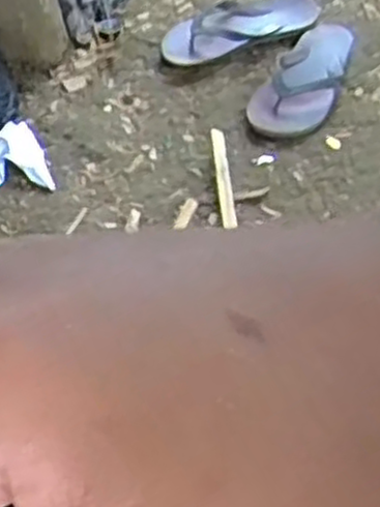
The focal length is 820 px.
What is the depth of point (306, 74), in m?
1.256
